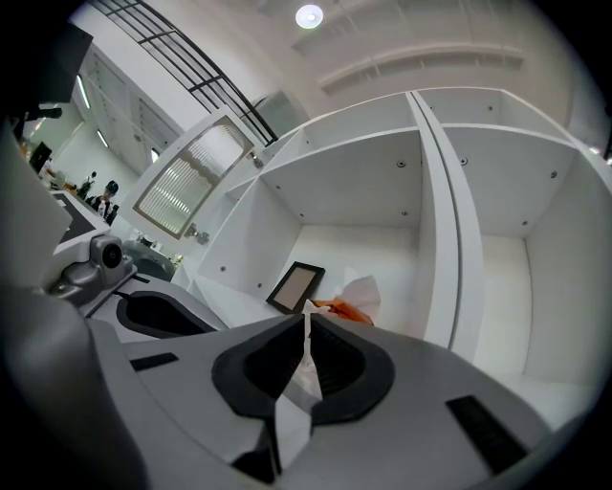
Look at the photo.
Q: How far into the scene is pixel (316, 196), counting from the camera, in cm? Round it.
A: That's 37cm.
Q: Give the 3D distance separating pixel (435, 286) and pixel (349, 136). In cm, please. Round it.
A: Around 57cm, point to point.
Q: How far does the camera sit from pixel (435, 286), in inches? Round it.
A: I'd say 3in.
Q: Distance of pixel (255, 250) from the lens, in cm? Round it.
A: Estimated at 40cm.
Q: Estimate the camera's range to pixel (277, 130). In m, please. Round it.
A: It's about 2.60m away.
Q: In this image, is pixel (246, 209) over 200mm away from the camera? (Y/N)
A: Y.
